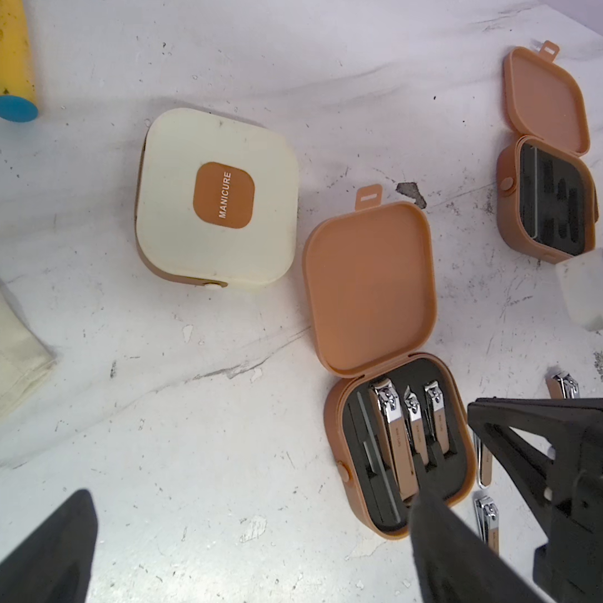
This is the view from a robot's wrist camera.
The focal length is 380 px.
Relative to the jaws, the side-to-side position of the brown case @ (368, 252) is 0.081 m right.
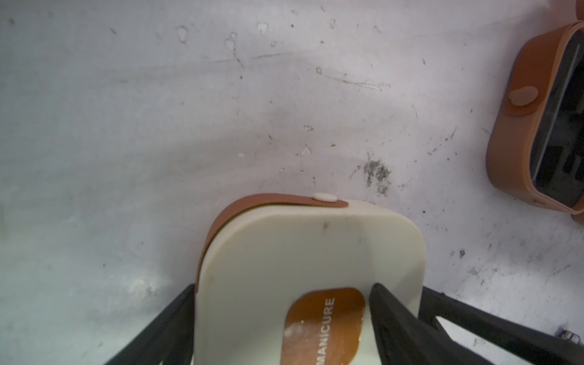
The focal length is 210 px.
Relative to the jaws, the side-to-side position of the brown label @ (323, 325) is 0.015 m right.
